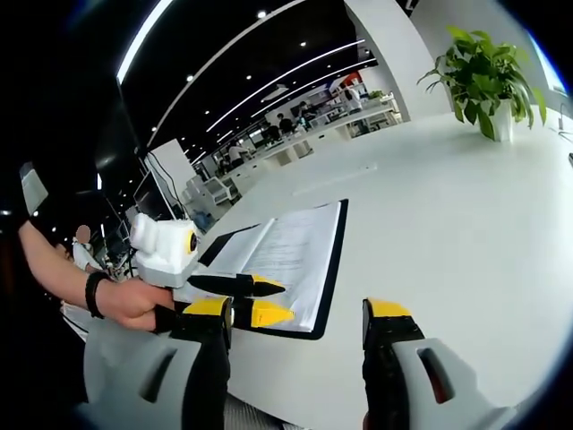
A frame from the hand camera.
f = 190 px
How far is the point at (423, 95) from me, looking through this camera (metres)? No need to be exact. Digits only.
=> 1.70
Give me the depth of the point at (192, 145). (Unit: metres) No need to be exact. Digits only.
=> 4.92
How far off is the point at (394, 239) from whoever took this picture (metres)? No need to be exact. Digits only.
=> 0.25
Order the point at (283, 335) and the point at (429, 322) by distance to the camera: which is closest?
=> point at (429, 322)
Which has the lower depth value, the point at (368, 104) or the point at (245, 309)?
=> point at (245, 309)
